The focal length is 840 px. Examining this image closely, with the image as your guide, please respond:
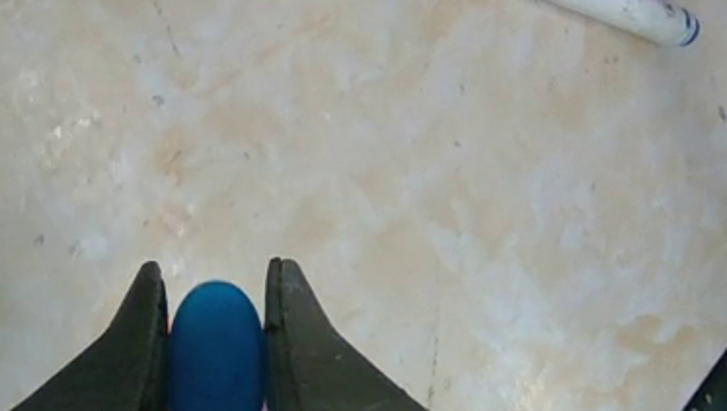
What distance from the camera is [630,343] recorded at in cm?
34.7

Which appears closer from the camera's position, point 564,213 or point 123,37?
point 123,37

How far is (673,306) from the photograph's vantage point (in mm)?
365

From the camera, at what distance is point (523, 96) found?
0.306 m

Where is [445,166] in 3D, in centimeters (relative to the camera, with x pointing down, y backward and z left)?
(-1.3, -28.2, -2.5)

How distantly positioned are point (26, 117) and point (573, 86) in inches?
8.10

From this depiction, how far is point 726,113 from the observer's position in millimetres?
389

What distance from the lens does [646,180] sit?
353 millimetres

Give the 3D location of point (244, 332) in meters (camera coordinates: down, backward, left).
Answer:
(0.017, -0.113, 0.016)

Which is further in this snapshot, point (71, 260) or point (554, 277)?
point (554, 277)

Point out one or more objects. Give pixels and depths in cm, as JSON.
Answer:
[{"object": "blue cap", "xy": [219, 376], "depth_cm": 11.0}, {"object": "table", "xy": [359, 193], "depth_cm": 25.9}]

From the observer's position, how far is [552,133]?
0.316 meters

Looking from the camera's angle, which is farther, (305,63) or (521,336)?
(521,336)

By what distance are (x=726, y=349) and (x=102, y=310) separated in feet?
0.953

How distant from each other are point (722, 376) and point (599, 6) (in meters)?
0.173

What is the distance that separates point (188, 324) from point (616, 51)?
0.268m

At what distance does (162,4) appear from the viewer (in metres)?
0.216

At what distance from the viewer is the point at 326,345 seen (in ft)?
0.348
